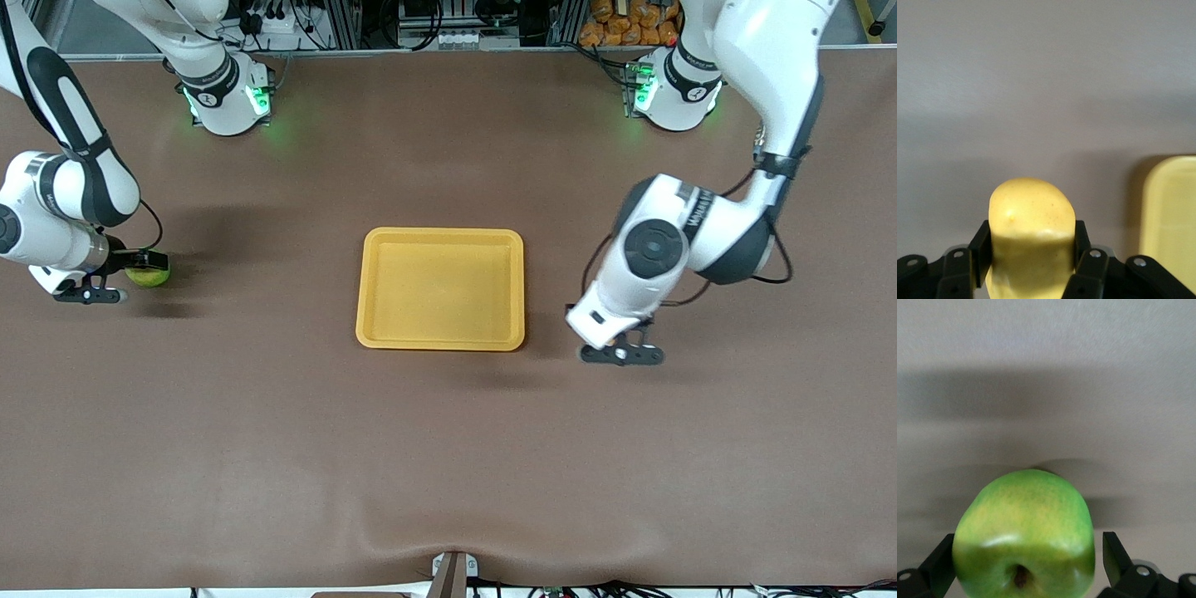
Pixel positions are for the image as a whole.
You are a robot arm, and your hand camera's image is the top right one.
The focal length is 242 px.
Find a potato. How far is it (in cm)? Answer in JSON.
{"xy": [1030, 230], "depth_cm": 12.4}
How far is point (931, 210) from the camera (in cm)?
28.9
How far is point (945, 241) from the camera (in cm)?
29.5
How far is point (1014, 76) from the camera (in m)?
0.251
